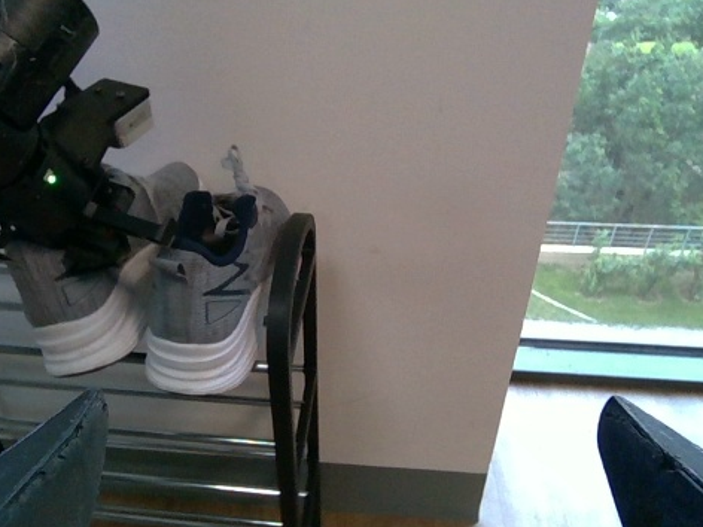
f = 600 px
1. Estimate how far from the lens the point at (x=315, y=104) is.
It's about 56.7 cm away.
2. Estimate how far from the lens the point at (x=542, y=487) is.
It's about 100.0 cm away.
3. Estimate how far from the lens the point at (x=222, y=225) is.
It's about 44.0 cm away.
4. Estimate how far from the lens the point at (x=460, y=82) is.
It's about 55.4 cm away.
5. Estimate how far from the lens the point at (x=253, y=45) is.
It's about 53.9 cm away.
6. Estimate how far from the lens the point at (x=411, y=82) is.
It's about 55.5 cm away.
